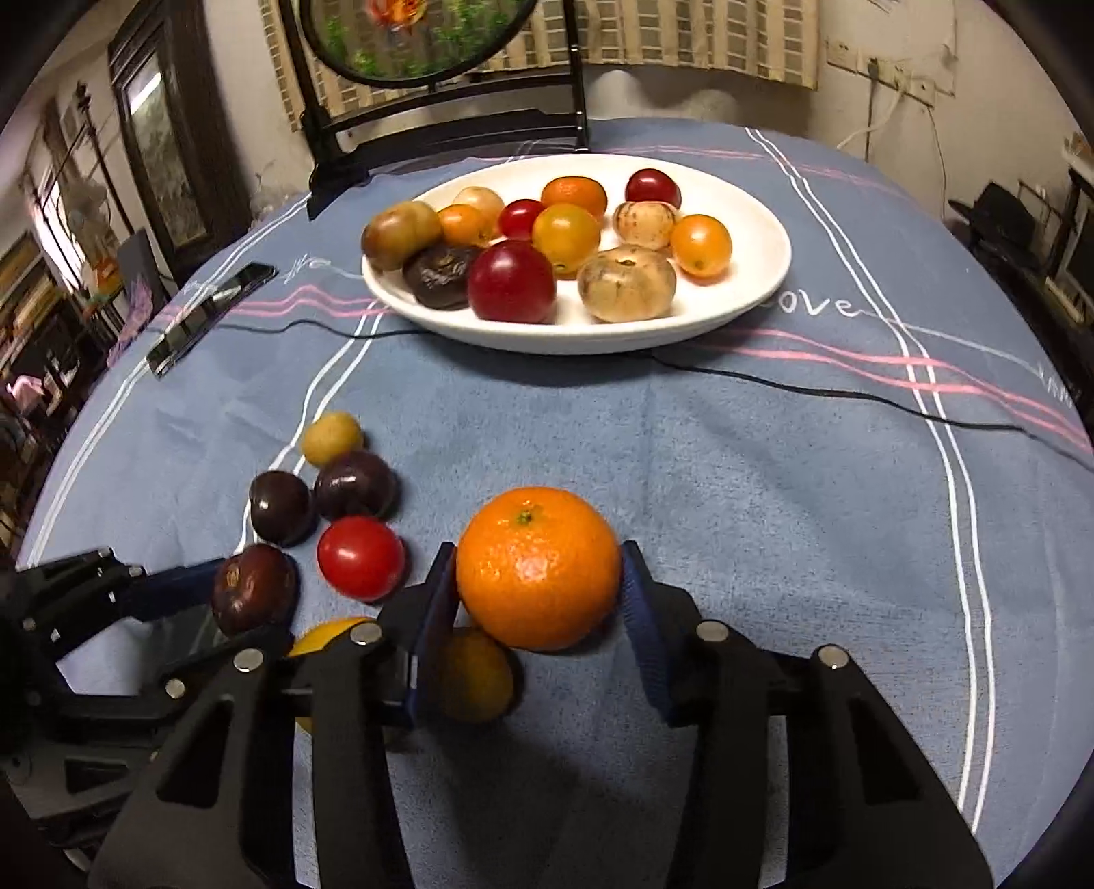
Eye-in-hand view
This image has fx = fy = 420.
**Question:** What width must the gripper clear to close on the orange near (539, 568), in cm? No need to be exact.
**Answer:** 4cm, roughly.

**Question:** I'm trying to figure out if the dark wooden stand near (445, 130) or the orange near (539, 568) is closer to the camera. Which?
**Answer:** The orange is closer.

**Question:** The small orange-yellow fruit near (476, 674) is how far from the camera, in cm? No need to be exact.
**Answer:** The camera is 10cm from the small orange-yellow fruit near (476, 674).

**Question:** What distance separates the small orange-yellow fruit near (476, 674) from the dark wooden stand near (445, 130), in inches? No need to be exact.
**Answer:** My estimate is 21in.

